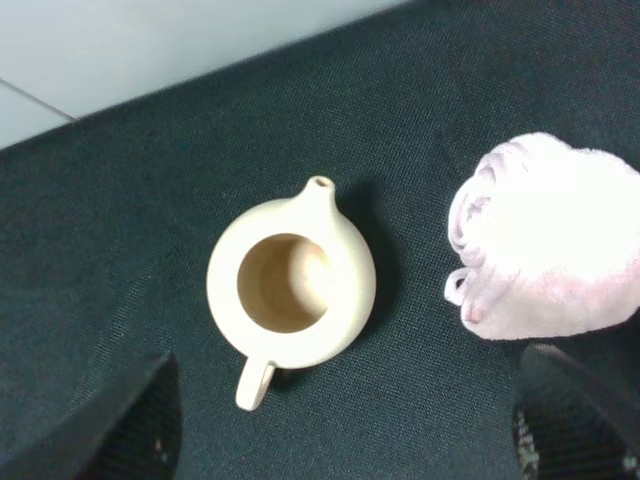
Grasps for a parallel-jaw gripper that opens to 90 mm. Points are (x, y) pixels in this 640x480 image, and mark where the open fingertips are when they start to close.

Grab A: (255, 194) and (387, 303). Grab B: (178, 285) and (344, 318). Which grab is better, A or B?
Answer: A

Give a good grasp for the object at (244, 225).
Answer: [[218, 228], [303, 375]]

